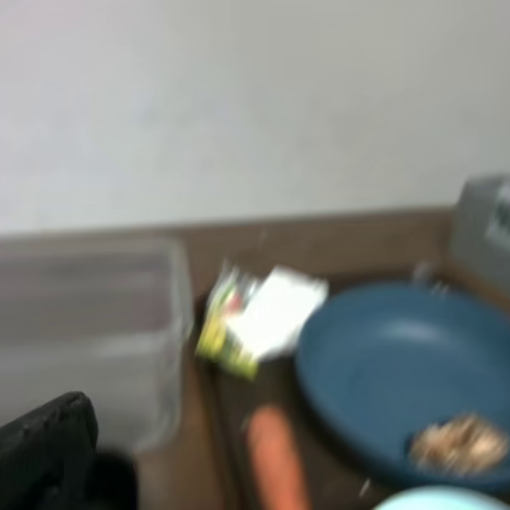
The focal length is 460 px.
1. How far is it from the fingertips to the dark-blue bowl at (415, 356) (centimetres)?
I'd put it at 33.7cm.
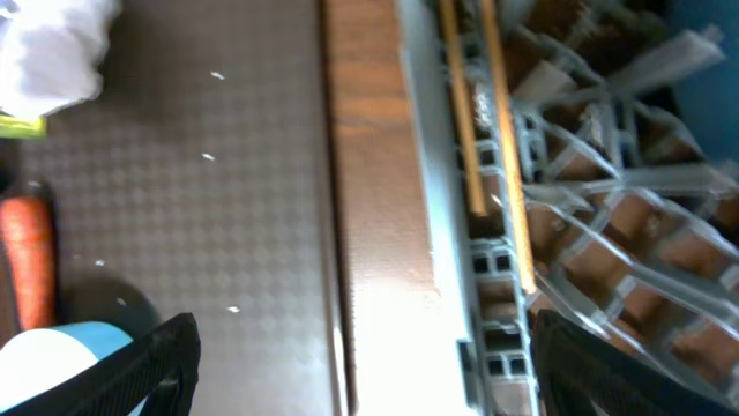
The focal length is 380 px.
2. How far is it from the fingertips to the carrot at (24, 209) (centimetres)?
I'd put it at 34.8cm.
